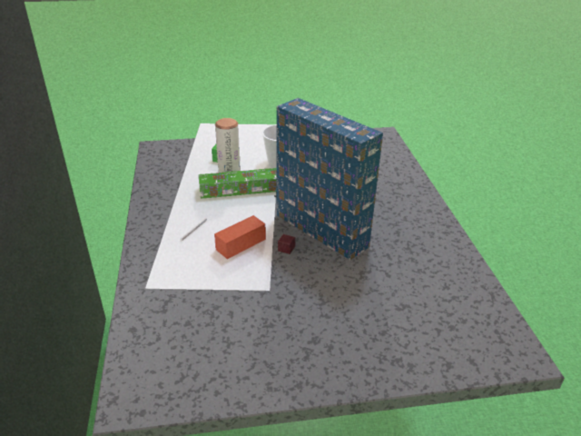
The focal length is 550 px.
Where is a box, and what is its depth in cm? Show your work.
Position in the image: (327, 175)
Edges: (315, 238), (330, 111)
Apparent span = √((330 − 315)² + (238 − 111)²) = 128 px
Real span ≈ 25.9 cm
Depth = focal length × real span / apparent span = 550 × 25.9 / 128 = 111.3 cm
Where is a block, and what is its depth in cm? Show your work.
Position in the image: (240, 236)
Edges: (215, 249), (265, 223)
Apparent span = √((265 − 215)² + (249 − 223)²) = 56 px
Real span ≈ 11.0 cm
Depth = focal length × real span / apparent span = 550 × 11.0 / 56 = 108.0 cm
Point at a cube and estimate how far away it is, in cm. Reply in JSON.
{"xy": [286, 243], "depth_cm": 106.3}
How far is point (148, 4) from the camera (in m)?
4.993
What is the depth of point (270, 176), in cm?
124.4
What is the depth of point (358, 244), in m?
1.058
